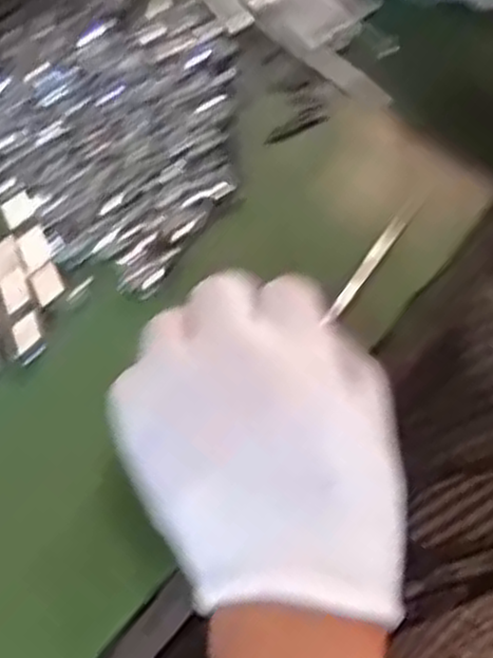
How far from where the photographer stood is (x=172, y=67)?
37.3 centimetres

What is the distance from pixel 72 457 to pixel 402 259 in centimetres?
16.8

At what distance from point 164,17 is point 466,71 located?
14.5cm

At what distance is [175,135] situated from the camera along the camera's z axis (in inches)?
14.13

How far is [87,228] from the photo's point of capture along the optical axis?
34.7 cm

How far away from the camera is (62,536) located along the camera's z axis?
0.34 meters

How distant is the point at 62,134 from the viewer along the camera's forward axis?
14.23 inches

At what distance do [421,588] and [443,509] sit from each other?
0.05 metres

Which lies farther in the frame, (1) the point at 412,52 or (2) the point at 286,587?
(1) the point at 412,52

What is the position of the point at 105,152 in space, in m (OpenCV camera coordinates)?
(-0.062, -0.076, 0.355)

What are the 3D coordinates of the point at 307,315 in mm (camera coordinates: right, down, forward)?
(21, -4, 285)

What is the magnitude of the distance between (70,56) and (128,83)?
28mm

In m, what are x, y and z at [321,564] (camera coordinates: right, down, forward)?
(0.023, 0.073, 0.248)

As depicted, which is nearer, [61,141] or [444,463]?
[61,141]

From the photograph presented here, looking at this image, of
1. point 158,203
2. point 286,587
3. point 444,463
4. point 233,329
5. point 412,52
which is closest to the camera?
point 286,587

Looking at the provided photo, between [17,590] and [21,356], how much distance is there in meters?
0.10

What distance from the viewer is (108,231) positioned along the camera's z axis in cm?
34.8

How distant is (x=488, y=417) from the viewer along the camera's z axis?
46.2 centimetres

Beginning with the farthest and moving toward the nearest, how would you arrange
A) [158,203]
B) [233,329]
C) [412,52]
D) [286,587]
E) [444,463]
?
1. [444,463]
2. [412,52]
3. [158,203]
4. [233,329]
5. [286,587]

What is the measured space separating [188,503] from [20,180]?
0.17 m

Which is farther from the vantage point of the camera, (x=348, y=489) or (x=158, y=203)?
(x=158, y=203)

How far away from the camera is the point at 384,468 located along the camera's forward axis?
0.27 m

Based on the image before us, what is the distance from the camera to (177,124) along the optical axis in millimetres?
361
